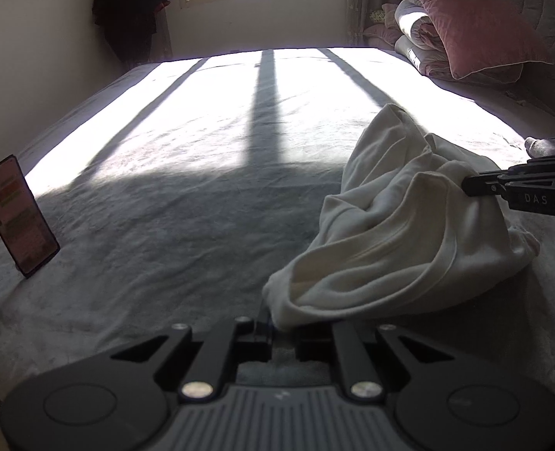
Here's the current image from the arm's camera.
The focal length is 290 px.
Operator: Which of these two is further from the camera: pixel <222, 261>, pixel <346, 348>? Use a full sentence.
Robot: Between pixel <222, 261> and pixel <346, 348>, the object deeper in the scene is pixel <222, 261>.
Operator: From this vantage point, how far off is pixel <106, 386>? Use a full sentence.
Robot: Pixel <106, 386> appears at a camera distance of 53 millimetres.
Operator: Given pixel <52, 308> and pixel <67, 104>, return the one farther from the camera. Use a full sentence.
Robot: Between pixel <67, 104> and pixel <52, 308>, the one that lies farther from the camera is pixel <67, 104>.
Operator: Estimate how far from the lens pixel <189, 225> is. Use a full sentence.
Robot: Along the camera's viewing axis, pixel <189, 225> is 328 millimetres out.
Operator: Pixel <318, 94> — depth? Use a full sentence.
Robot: In this image, the depth of pixel <318, 94> is roughly 674 millimetres.
